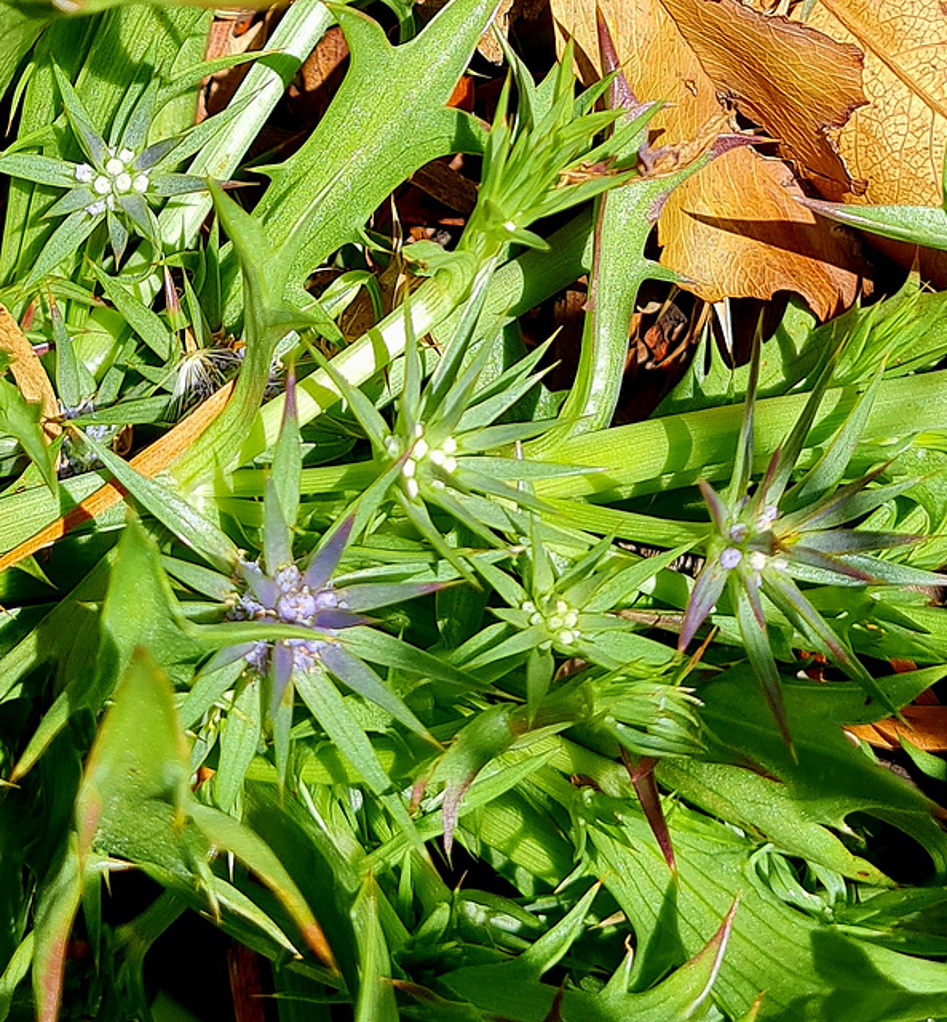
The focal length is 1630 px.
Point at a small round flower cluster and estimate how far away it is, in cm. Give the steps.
Position in the image: (286, 612)
Edge pixels: (249, 562), (316, 660)
Size in pixels = sqrt((316 - 249)^2 + (660 - 562)^2) = 119 px
Real size: about 1.1 cm
Distance = focal length * real size / size in pixels = 1630 * 1.1 / 119 = 15.1 cm
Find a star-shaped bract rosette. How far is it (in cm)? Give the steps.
Position in the image: (797, 540)
Edge pixels: (784, 738), (836, 352)
Size in pixels = sqrt((836 - 784)^2 + (738 - 352)^2) = 389 px
Real size: about 3.7 cm
Distance = focal length * real size / size in pixels = 1630 * 3.7 / 389 = 15.5 cm
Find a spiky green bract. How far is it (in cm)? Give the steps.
Position in the image: (562, 612)
Edge pixels: (457, 652), (679, 553)
Size in pixels = sqrt((679 - 457)^2 + (652 - 553)^2) = 243 px
Real size: about 2.4 cm
Distance = focal length * real size / size in pixels = 1630 * 2.4 / 243 = 16.1 cm
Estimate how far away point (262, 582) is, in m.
0.145
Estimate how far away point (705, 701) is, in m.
0.172
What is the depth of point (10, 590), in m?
0.165
